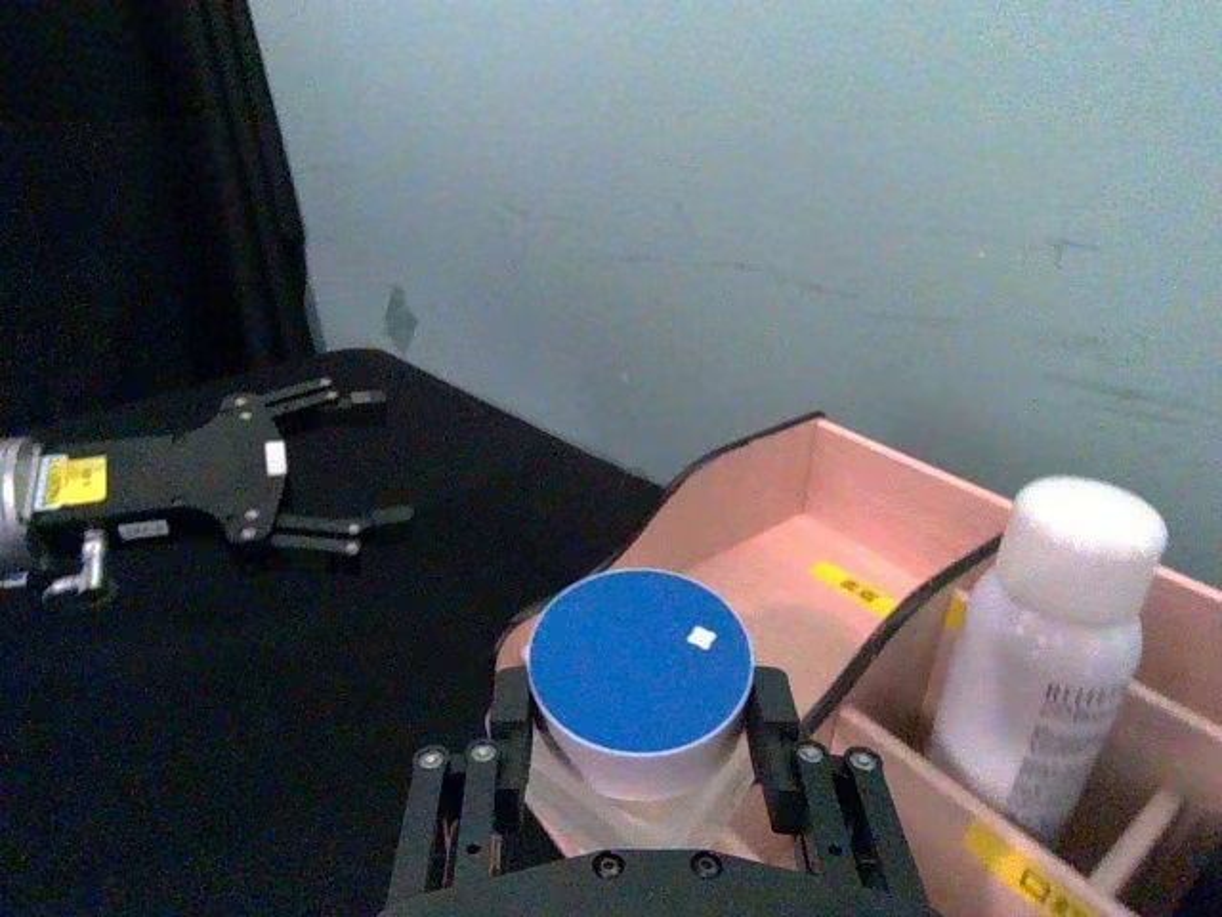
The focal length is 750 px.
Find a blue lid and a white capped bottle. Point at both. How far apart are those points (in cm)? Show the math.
Blue lid: pixel (636, 671), depth ≈ 15.1 cm
White capped bottle: pixel (1047, 652), depth ≈ 19.6 cm
Offset across the image ≈ 11.0 cm
Depth offset = 19.6 − 15.1 = 4.5 cm
Straight-line distance = √(offset across the image² + depth offset²) = √(11.0² + 4.5²) = 11.9 cm
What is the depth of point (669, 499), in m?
0.324
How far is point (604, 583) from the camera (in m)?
0.164
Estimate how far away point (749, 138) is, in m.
0.422
